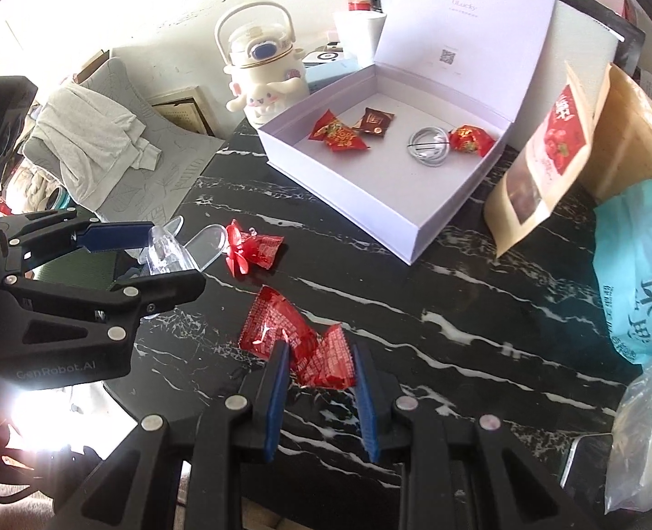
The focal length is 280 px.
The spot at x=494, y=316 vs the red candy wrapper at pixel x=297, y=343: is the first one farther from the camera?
yes
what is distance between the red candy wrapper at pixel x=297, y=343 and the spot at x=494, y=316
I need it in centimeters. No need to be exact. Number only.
19
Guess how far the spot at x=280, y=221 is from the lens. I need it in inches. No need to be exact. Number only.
12
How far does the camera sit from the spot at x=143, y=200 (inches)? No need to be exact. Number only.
28
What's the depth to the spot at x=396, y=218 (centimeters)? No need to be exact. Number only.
21
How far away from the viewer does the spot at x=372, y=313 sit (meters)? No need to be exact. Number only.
0.24
